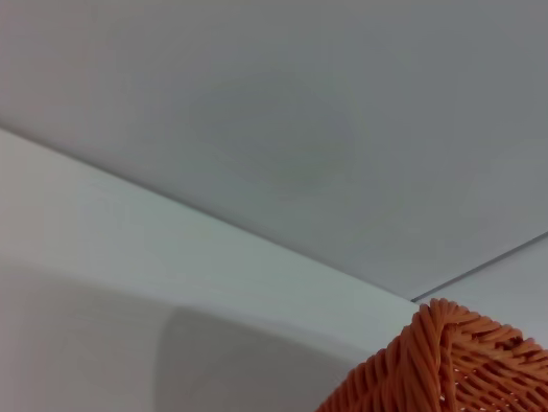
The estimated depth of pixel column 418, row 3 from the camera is 256 mm.
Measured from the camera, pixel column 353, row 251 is 415 mm away.
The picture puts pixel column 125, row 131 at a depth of 303 mm.
